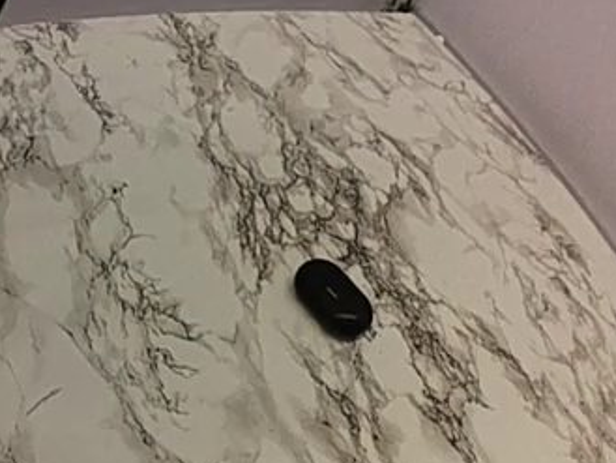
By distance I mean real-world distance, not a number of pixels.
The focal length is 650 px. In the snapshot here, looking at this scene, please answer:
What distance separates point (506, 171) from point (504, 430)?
0.307m

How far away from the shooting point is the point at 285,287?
0.477m

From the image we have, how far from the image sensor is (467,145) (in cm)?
68.0

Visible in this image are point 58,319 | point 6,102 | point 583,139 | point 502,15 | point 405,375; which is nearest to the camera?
point 58,319

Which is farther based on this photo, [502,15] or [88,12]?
[502,15]

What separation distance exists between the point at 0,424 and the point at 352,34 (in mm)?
598

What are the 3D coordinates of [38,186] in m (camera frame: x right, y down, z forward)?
(-0.206, -0.036, 0.464)

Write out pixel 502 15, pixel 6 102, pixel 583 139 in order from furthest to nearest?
1. pixel 502 15
2. pixel 583 139
3. pixel 6 102

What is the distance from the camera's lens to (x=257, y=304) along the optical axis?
0.459 m

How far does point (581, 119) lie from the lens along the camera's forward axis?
0.698 m

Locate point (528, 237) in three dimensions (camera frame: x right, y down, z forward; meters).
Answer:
(0.218, 0.004, 0.613)

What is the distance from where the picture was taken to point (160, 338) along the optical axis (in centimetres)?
41.5

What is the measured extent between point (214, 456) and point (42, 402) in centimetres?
11.1

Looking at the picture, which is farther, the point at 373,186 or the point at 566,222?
the point at 566,222

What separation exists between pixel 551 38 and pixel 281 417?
21.87 inches

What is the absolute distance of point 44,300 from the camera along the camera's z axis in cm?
40.3

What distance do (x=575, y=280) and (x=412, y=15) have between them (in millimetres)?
439

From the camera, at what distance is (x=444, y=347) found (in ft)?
1.610

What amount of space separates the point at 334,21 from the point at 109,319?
50.7 cm

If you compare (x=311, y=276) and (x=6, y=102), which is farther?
(x=6, y=102)

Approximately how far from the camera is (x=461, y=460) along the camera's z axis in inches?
16.89

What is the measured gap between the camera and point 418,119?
68.3 cm

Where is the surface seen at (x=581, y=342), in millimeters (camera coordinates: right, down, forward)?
(250, 95, 546)
